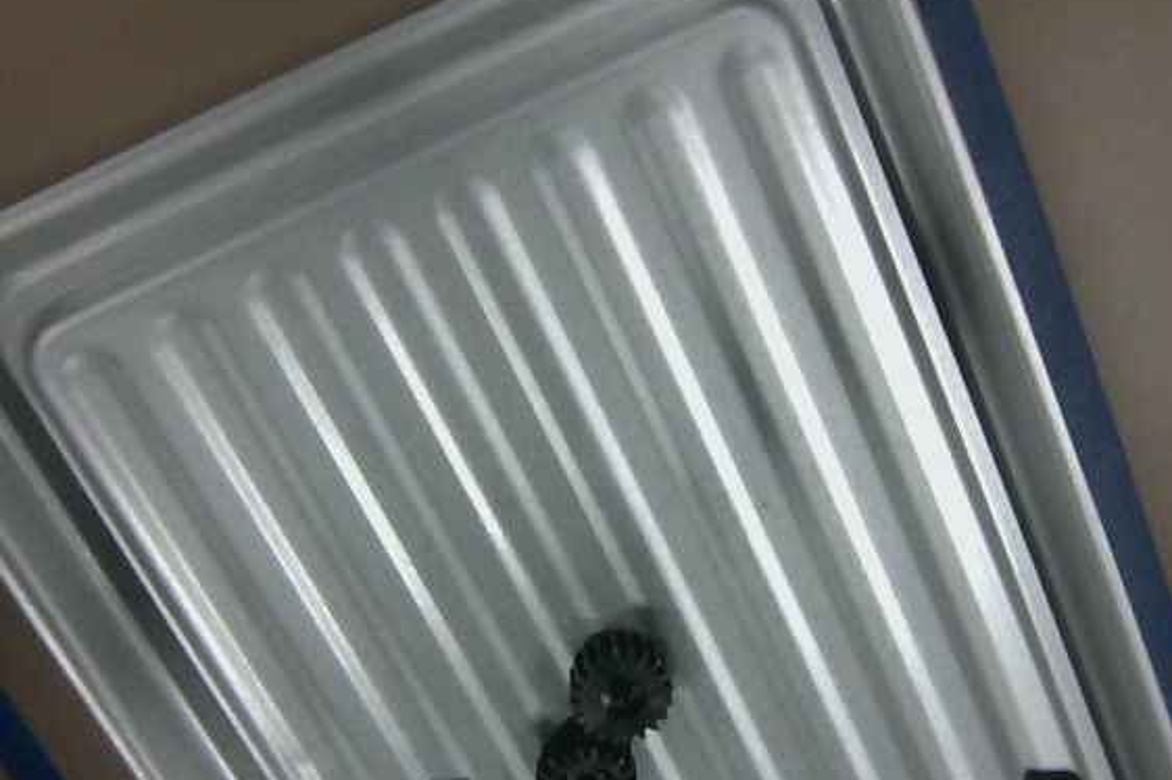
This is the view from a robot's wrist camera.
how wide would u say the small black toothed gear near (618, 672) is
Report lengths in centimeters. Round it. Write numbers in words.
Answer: Two centimetres.
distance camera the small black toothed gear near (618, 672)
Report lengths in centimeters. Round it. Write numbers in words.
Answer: Twenty centimetres.
